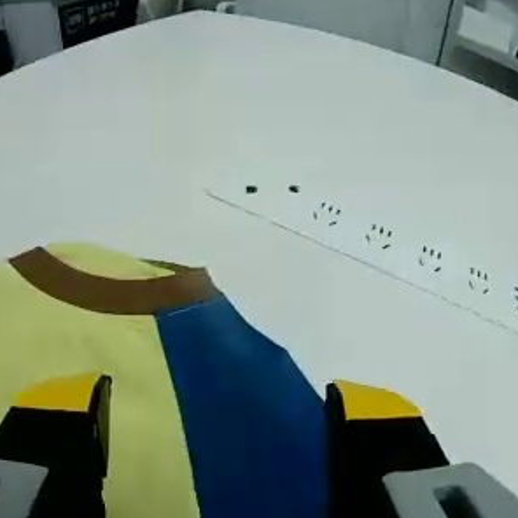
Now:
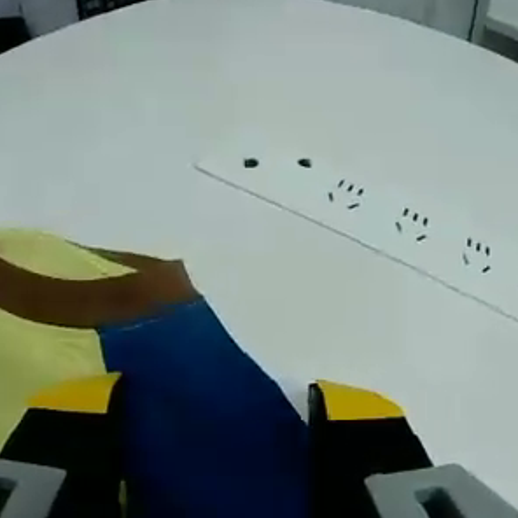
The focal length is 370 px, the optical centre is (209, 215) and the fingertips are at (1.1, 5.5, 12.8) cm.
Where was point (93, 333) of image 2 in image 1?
[151, 318]
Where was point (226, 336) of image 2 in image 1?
[248, 327]
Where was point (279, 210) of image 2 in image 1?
[275, 228]
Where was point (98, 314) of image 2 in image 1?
[151, 305]
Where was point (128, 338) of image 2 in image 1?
[176, 322]
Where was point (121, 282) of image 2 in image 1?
[166, 281]
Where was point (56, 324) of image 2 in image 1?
[120, 313]
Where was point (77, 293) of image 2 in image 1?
[134, 290]
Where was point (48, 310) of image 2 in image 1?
[110, 305]
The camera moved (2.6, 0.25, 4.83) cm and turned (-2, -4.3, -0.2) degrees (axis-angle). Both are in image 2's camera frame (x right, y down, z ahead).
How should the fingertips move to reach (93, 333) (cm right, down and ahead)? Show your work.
In image 1: (151, 318)
Lens distortion: noticeable, but triangulation still works here
Without the rotation = (151, 318) rotated by (2, 4.3, 0.2) degrees = (179, 303)
Disparity in x = 179 - 93 = 86 px
Pixels from centre = 179 - 209 = -30 px
Depth = (focal length * move right - pixels from centre * move ahead) / disparity = (370 * 2.6 - (-30) * 4.83) / 86 = (962 - (-144.9)) / 86 = 1106.9 / 86 = 12.9 cm
Right of the camera ~ -4.3 cm
Down from the camera ~ 4.4 cm
Offset = (right, down, depth) - fingertips = (-4.3, 4.4, 12.9) - (1.1, 5.5, 12.8) = (-5.4, -1.1, 0.1) cm
Would the fingertips close on that exact spot? no
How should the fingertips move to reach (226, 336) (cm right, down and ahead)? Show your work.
In image 1: (248, 327)
Lens distortion: small
Without the rotation = (248, 327) rotated by (2, 4.3, 0.2) degrees = (275, 314)
Disparity in x = 275 - 226 = 49 px
Pixels from centre = 275 - 209 = 66 px
Depth = (focal length * move right - pixels from centre * move ahead) / disparity = (370 * 2.6 - 66 * 4.83) / 49 = (962 - 318.78) / 49 = 643.22 / 49 = 13.1 cm
Right of the camera ~ 0.6 cm
Down from the camera ~ 4.5 cm
Offset = (right, down, depth) - fingertips = (0.6, 4.5, 13.1) - (1.1, 5.5, 12.8) = (-0.5, -1.0, 0.3) cm
Would the fingertips close on that exact spot? maybe
